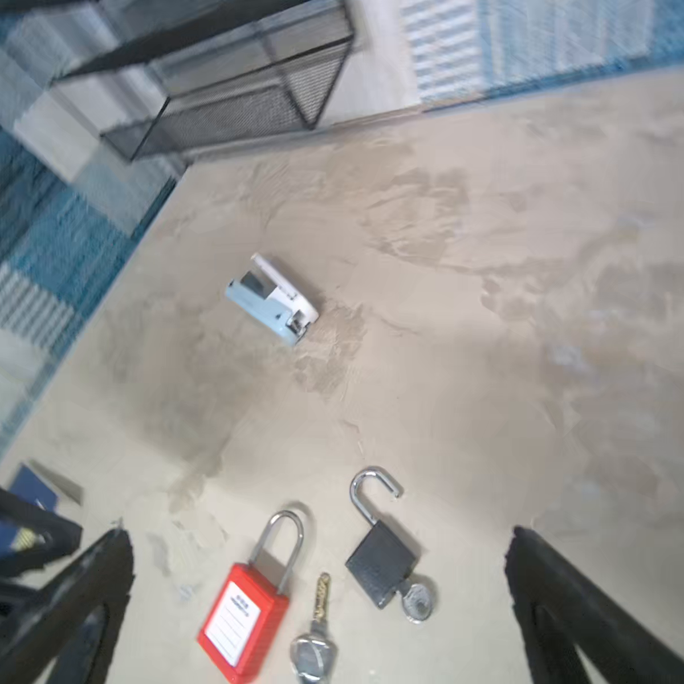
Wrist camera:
You point straight at the dark grey padlock at 381,564 after moving 35 millimeters right and 114 millimeters down.
The lateral move that lines the hand up with the small silver key at 312,649 is 3 millimeters left.
Measured along the approach axis, the fingertips are short of the small silver key at 312,649 by 60 millimeters.
Measured sideways from the fingers, the position of the red padlock at 236,635 is 47 millimeters left.
Moving straight along its axis, the tool tip reaches the level of the dark grey padlock at 381,564 after 76 millimeters.
